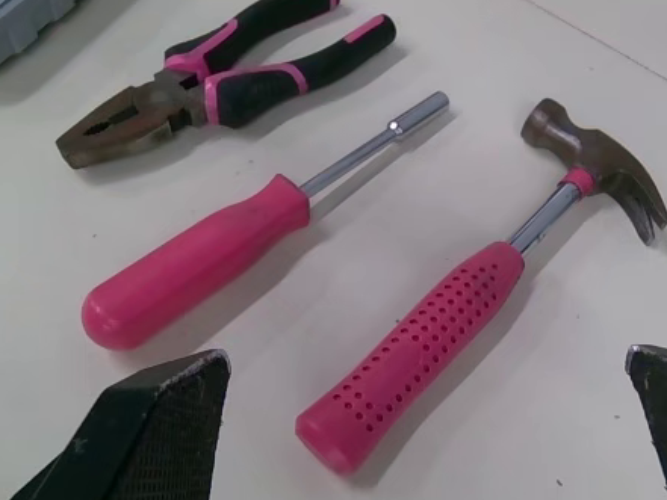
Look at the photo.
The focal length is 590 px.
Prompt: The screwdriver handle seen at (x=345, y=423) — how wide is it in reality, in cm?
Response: 2.0 centimeters

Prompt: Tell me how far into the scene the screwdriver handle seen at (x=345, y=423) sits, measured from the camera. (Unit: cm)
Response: 17.5 centimeters

